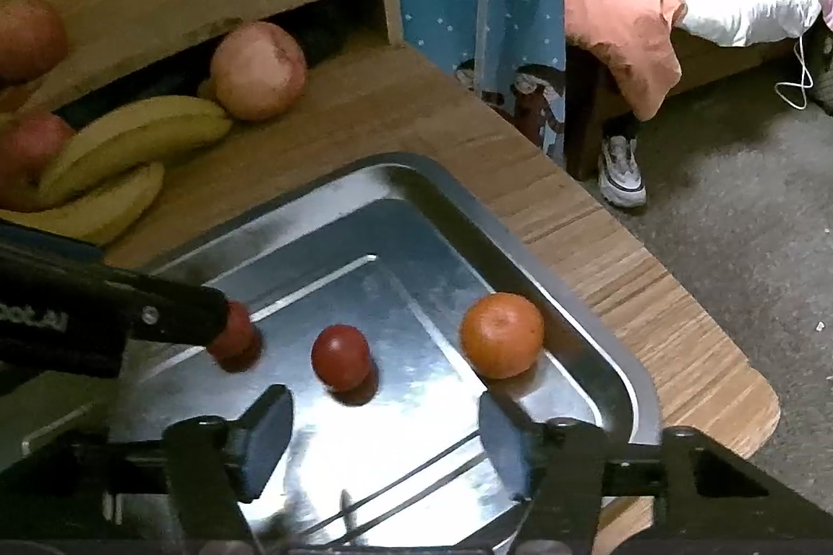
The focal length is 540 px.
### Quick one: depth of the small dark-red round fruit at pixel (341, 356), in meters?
0.203 m.

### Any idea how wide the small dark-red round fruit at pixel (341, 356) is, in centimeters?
2.5 cm.

